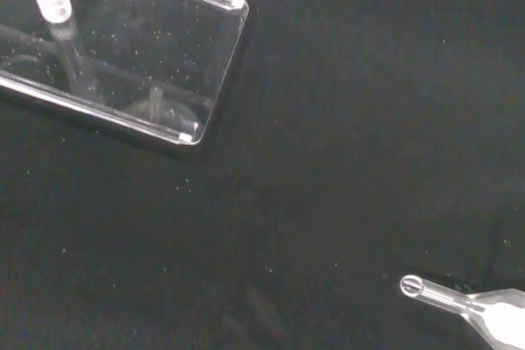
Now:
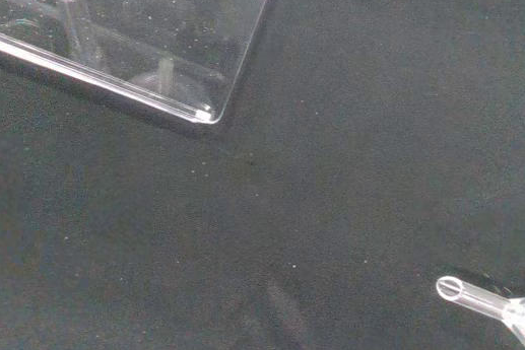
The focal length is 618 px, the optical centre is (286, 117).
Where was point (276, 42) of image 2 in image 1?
[251, 69]
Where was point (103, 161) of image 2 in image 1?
[96, 181]
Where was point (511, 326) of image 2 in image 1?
[469, 319]
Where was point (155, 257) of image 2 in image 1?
[145, 266]
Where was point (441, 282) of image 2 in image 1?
[404, 281]
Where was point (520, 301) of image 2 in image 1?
[477, 297]
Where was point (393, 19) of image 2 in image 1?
[358, 45]
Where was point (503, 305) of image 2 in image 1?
[463, 301]
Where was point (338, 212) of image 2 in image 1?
[311, 221]
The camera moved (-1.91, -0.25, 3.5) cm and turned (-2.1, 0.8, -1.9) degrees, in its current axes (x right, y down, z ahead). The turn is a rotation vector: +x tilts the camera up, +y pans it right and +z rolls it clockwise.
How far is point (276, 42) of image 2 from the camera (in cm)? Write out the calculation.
In image 1: (251, 69)
Lens distortion: small
Corrected for the turn = (251, 69) rotated by (2.1, -0.8, 1.9) degrees = (244, 45)
Parallax in x = 244 - 276 = -32 px
Pixels from centre = 244 - 286 = -42 px
Depth = (focal length * move right - pixels from centre * move ahead) / parallax = (618 * (-1.91) - (-42) * 3.5) / (-32) = (-1180.38 - (-147)) / (-32) = -1033.38 / (-32) = 32.3 cm
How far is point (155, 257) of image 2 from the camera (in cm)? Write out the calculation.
In image 1: (145, 266)
Lens distortion: small
Corrected for the turn = (145, 266) rotated by (2.1, -0.8, 1.9) degrees = (133, 238)
Parallax in x = 133 - 155 = -22 px
Pixels from centre = 133 - 286 = -153 px
Depth = (focal length * move right - pixels from centre * move ahead) / parallax = (618 * (-1.91) - (-153) * 3.5) / (-22) = (-1180.38 - (-535.5)) / (-22) = -644.88 / (-22) = 29.3 cm
